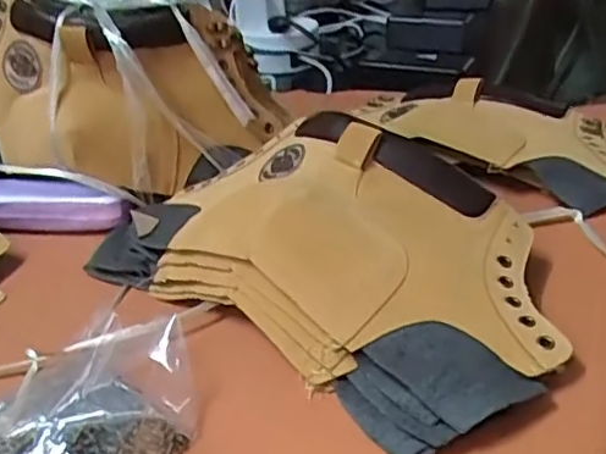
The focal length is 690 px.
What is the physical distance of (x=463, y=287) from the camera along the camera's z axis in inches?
15.48

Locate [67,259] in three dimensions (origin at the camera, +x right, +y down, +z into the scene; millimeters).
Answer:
(-189, 26, 558)

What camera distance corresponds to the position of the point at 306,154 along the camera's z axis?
1.510 feet

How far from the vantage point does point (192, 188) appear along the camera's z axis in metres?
0.539

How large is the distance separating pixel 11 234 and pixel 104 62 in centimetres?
15.6

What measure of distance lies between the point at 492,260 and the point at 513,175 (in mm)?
128

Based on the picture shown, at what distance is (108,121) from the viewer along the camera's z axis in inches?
20.36

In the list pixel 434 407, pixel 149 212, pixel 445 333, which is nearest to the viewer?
pixel 434 407

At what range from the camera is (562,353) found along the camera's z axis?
14.05 inches

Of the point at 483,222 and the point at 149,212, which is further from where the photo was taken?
the point at 149,212

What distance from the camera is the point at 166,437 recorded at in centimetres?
35.3

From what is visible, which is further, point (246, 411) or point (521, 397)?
point (246, 411)

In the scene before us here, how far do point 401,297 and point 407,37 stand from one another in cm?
60.1

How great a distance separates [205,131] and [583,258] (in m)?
0.291

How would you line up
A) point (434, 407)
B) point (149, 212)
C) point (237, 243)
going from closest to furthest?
point (434, 407) < point (237, 243) < point (149, 212)

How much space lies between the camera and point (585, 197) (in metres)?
0.488

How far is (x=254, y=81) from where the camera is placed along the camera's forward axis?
0.579 meters

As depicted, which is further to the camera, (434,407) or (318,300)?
(318,300)

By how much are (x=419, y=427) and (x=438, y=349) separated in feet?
0.151

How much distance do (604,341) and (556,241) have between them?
0.259 ft

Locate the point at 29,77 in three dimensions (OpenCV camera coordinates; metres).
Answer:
(-0.212, -0.116, 0.541)

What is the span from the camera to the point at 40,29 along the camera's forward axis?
1.717 feet

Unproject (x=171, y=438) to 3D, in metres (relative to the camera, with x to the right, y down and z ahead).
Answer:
(-0.067, 0.108, 0.353)
